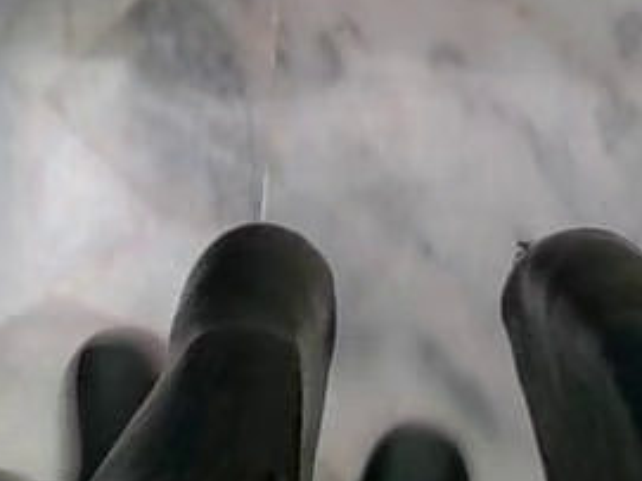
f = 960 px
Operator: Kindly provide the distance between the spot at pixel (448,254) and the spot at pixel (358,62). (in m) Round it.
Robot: ~0.14m
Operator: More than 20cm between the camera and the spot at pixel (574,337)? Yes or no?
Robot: No.
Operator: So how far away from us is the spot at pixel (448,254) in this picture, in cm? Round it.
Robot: Its depth is about 62cm.
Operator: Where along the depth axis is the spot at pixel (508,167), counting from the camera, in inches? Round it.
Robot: Approximately 24in.
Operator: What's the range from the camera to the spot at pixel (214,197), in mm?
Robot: 647mm from the camera.
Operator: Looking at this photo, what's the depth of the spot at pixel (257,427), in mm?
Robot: That's 67mm.
